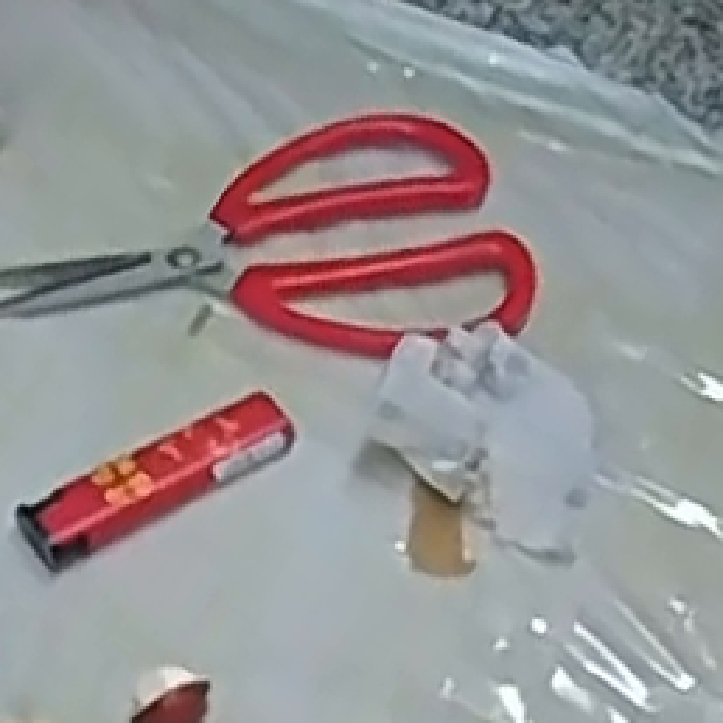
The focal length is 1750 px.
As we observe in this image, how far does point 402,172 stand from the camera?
1.820 feet

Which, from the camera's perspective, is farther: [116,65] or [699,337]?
[116,65]

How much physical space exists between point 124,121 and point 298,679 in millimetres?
219

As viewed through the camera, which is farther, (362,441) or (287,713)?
(362,441)

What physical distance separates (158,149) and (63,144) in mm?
31

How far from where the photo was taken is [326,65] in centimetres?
60.4

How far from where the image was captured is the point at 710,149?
60.1 cm

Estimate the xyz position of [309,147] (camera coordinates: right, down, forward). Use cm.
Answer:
(-1.7, -6.9, 56.1)

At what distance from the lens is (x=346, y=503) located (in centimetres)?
47.0

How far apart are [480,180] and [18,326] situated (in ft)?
0.51

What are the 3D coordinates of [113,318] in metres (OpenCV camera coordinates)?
(-0.072, -0.013, 0.504)

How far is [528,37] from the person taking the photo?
640mm

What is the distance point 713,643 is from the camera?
1.484 ft

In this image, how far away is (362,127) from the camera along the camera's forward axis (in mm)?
568

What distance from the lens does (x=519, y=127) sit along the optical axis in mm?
589

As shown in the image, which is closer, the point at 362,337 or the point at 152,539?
the point at 152,539

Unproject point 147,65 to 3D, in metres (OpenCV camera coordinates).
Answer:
(-0.074, -0.101, 0.595)

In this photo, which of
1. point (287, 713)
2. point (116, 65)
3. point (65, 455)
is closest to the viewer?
point (287, 713)

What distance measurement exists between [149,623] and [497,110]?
241 mm

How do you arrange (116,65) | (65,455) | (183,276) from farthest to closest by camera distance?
(116,65)
(183,276)
(65,455)

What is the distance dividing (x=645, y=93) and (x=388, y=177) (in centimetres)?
12.0

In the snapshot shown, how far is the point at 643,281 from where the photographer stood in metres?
0.54

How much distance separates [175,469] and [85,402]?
0.04 m
